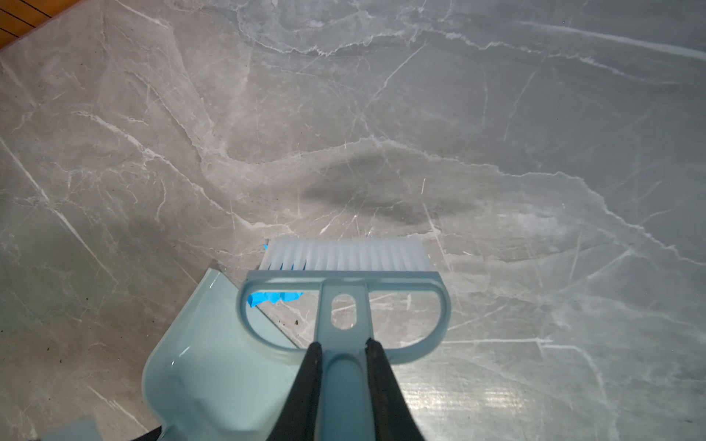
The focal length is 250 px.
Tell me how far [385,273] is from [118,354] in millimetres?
319

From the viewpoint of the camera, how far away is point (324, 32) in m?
0.22

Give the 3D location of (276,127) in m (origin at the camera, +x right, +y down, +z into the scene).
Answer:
(-0.062, -0.073, 0.226)

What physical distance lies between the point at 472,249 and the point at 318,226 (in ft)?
0.39

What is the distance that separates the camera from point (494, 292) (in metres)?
0.17

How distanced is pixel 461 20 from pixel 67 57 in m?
0.45

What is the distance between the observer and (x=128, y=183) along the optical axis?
0.27 meters

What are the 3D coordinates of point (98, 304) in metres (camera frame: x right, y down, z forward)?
(-0.272, 0.096, 0.275)

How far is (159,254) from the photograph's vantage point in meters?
0.26

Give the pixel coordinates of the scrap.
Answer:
(273, 296)

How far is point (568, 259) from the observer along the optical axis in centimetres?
16.5

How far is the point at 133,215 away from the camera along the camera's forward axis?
0.27m

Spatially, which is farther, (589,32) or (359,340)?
(589,32)

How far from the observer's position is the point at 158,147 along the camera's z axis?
26.2 centimetres

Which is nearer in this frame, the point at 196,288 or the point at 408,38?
the point at 408,38

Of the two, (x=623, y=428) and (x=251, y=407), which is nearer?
(x=623, y=428)

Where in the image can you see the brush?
[343,260]

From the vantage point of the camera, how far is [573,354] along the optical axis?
0.16 metres

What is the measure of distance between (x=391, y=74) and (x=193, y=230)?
0.747 feet
